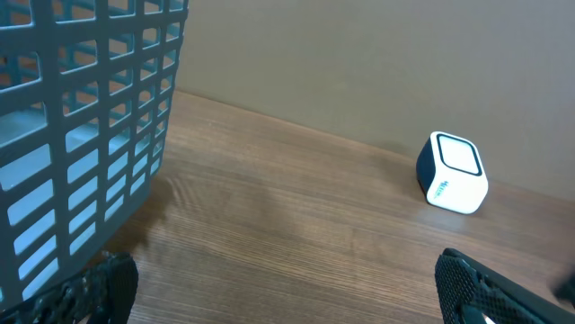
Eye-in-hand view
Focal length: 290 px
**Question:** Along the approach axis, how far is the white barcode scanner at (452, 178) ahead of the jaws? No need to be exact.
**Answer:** 13 in

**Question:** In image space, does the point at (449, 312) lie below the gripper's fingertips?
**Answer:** yes

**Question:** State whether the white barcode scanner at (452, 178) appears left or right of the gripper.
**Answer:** right

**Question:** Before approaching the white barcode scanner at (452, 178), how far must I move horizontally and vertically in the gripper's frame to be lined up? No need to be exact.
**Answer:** 10 in right, then 6 in down

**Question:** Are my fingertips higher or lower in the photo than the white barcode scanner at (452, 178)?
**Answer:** lower

